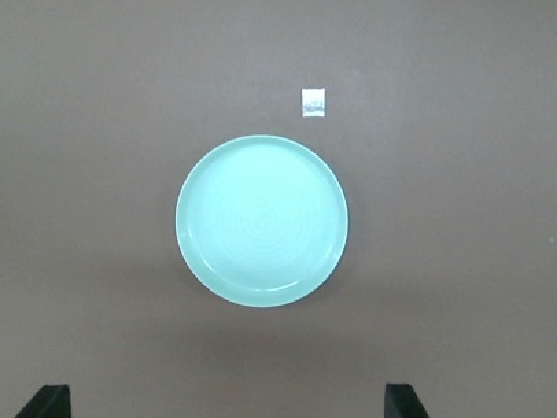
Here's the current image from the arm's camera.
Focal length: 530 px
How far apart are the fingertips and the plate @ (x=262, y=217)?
Something like 0.415 m.
